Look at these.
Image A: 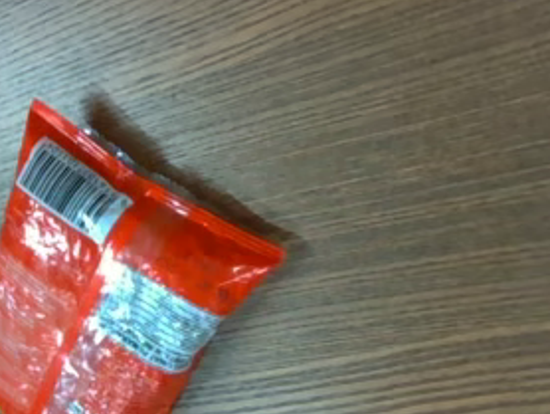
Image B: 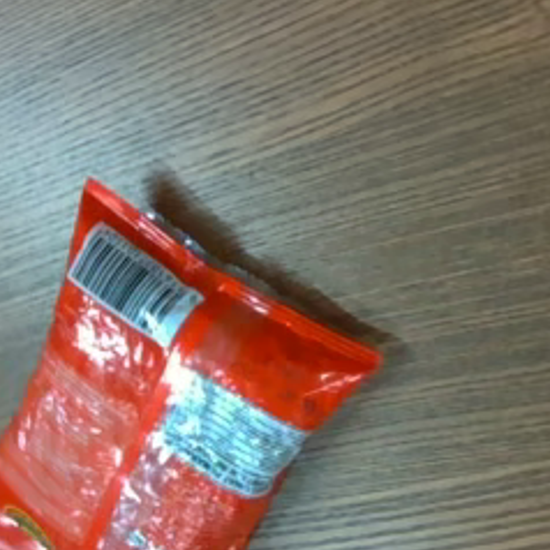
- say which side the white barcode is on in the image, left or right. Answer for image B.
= left
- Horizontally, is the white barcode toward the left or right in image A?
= left
